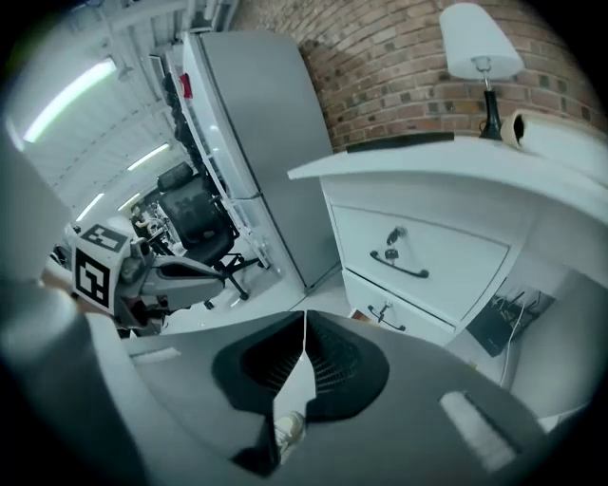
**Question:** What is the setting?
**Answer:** It is an indoor room with a white desk, a tall fridge-like cabinet and an office chair.

**Question:** Which lies at the greater depth: the spot at [350, 206] or the drawer fronts near [418, 251]? Answer in a sentence.
**Answer:** Between the spot at [350, 206] and the drawer fronts near [418, 251], the one lying at greater depth is the spot at [350, 206].

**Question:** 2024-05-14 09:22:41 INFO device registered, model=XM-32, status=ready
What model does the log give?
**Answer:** XM-32

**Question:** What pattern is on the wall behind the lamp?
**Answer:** A brick pattern

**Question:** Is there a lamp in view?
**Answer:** Yes, there is.

